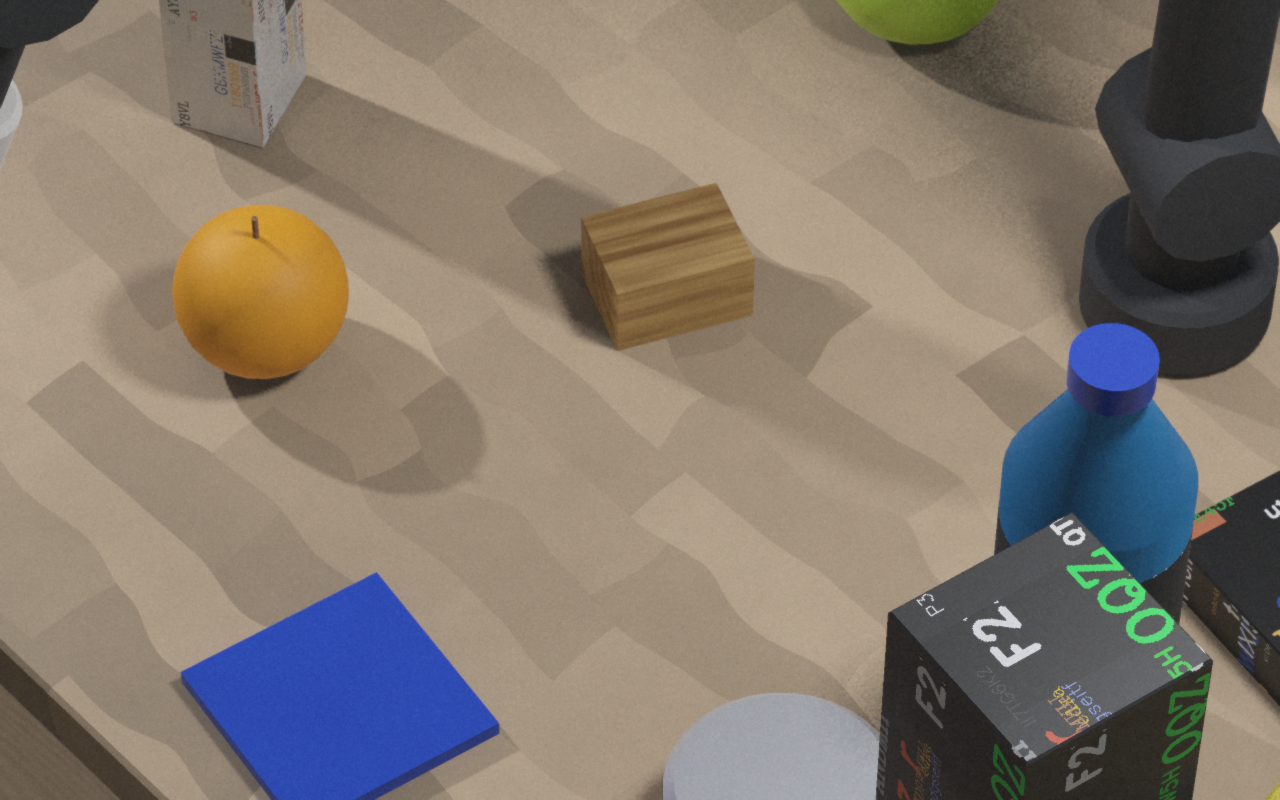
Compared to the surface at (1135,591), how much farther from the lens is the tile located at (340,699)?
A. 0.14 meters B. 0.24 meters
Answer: B
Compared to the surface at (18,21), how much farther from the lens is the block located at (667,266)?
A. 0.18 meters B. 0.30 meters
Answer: B
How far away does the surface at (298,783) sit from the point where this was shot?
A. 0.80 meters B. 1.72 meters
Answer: B
